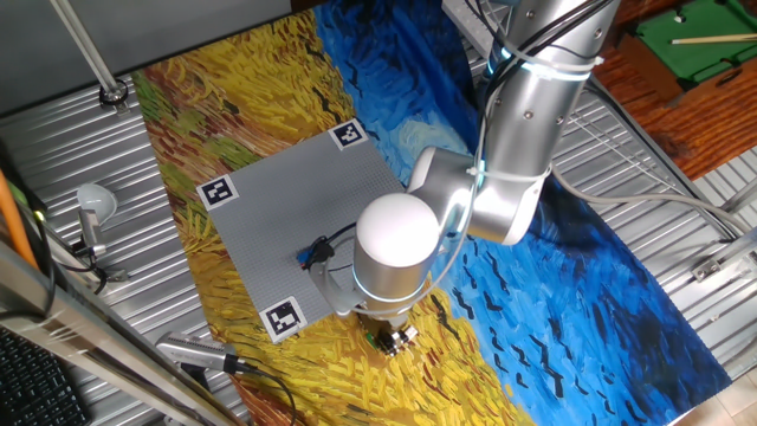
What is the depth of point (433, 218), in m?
0.59
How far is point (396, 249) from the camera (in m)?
0.58
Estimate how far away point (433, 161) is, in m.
0.69
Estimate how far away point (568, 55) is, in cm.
56.6
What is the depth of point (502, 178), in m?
0.66
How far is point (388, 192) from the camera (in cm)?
60.1
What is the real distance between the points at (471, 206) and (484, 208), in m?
0.02
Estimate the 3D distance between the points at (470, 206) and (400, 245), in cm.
14.5
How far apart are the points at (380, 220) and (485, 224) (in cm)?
16.8
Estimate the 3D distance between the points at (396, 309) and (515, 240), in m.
0.18
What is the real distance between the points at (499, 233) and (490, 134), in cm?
12.9
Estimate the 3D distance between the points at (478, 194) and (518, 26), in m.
0.20
